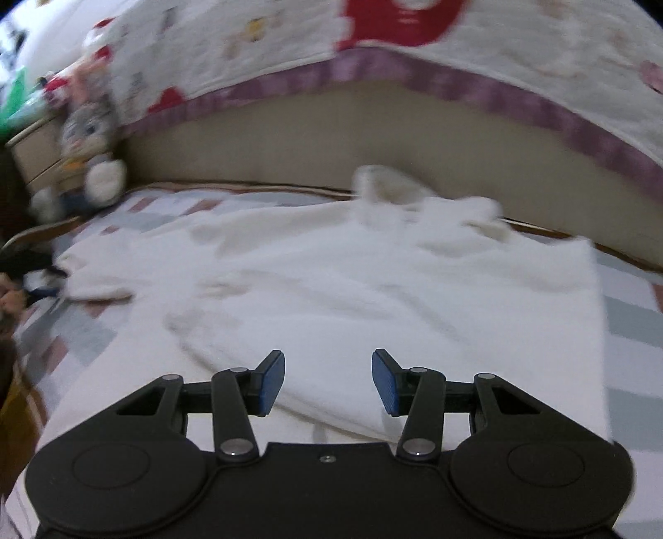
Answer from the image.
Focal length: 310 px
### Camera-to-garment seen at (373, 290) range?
29.0 cm.

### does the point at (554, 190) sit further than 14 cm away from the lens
Yes.

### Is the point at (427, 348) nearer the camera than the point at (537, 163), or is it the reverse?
The point at (427, 348).

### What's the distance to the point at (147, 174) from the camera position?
77.0 cm.

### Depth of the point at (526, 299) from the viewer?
25.4 cm.

